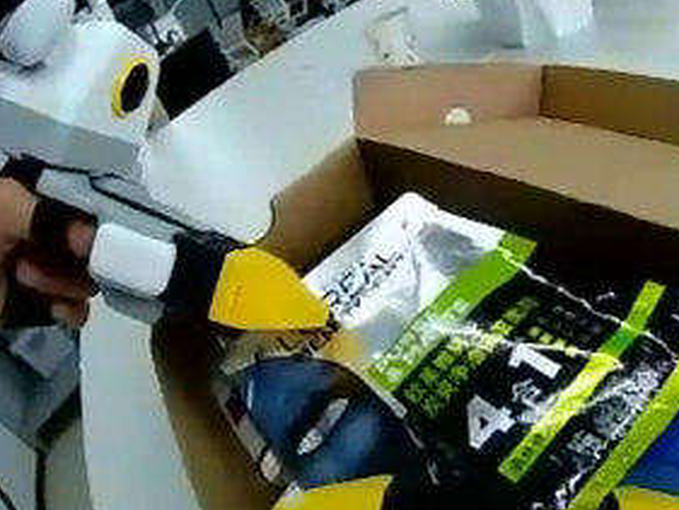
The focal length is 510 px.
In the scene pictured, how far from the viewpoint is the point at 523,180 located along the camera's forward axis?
173mm

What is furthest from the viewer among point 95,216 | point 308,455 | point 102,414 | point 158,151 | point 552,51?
point 158,151

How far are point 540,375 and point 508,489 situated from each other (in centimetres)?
3.3

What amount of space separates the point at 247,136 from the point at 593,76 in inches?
24.15

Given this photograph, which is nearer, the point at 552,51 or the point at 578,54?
the point at 578,54

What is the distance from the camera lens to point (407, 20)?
0.618m

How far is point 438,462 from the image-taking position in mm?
131

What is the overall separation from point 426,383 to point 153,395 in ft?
0.974

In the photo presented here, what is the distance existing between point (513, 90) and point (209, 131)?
0.818 metres

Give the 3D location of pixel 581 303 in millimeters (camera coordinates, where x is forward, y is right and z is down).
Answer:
(138, 70, 15)

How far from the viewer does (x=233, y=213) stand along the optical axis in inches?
22.27

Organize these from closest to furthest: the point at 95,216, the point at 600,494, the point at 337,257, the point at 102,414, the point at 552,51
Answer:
the point at 600,494
the point at 95,216
the point at 337,257
the point at 102,414
the point at 552,51

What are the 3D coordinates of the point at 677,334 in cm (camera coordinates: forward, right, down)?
(11.0, 8.6, 2.2)

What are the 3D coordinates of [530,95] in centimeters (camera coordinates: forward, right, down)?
(33.3, 13.1, -11.5)

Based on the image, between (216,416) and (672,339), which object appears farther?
(216,416)

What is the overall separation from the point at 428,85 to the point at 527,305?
194 millimetres

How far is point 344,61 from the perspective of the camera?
910 millimetres

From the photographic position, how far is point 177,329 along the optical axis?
0.853ft

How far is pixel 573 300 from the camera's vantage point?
5.51 inches

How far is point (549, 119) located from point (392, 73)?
119mm

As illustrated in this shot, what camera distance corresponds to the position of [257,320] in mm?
194

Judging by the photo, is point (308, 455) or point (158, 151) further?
point (158, 151)

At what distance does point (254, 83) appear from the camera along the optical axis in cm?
121.6
